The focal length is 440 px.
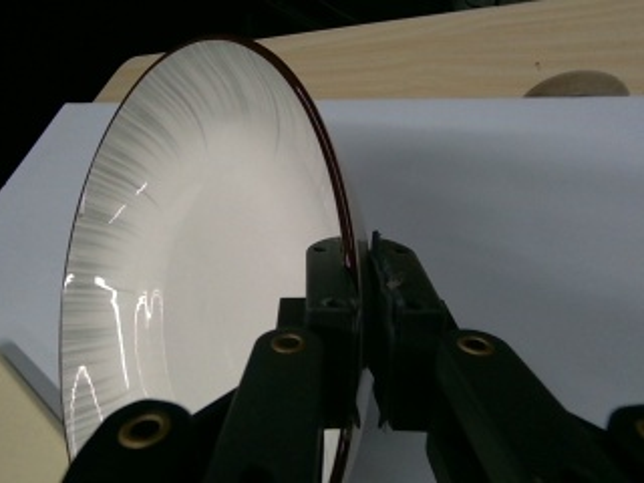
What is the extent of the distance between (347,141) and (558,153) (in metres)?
0.111

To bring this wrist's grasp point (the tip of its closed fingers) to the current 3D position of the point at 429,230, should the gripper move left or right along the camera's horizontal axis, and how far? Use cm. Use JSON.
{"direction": "right", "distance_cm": 4.3}

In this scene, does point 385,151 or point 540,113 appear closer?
point 540,113

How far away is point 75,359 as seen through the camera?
0.199 m

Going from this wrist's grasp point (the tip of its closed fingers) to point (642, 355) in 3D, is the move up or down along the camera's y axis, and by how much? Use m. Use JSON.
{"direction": "down", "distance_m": 0.031}

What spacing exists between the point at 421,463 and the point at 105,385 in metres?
0.137

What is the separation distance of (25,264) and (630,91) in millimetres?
448

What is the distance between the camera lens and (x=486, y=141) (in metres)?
0.212

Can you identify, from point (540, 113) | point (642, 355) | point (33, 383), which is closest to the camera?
point (642, 355)

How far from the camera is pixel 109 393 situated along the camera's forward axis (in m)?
0.190

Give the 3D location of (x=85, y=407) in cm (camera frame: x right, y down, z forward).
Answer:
(-10.4, 7.3, 18.9)

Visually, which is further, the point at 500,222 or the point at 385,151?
the point at 385,151

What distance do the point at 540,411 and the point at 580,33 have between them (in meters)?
0.261

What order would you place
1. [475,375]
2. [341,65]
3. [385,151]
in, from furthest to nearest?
[341,65] > [385,151] > [475,375]

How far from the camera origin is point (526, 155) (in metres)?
0.198

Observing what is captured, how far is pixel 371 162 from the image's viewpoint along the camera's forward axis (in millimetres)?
239

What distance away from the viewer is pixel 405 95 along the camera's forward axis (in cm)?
28.7

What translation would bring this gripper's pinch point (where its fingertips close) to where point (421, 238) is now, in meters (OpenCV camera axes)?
(0.039, -0.008, 0.089)

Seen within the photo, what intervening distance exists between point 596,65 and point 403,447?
0.212 m

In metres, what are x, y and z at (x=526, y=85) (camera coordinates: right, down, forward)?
(0.113, -0.087, 0.244)

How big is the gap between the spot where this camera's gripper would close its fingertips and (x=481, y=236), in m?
0.100

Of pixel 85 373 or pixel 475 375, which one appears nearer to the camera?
pixel 475 375

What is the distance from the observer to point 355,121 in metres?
0.261

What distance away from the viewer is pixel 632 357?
14.5 cm

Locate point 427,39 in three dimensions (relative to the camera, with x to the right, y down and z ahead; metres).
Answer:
(0.073, -0.140, 0.304)

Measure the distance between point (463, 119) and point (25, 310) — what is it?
347mm

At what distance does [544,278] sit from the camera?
17.0 cm
